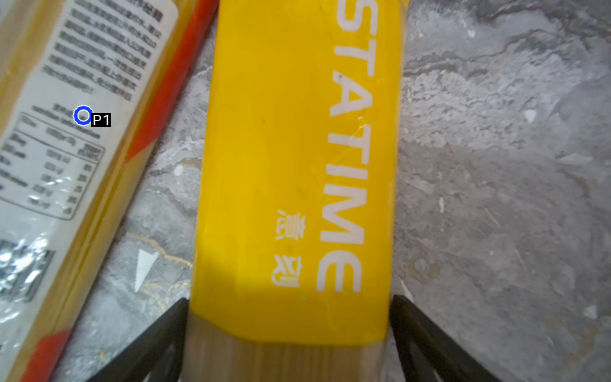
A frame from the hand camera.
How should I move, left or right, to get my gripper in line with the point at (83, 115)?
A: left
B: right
A
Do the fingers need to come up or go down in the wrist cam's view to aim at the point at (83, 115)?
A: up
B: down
A
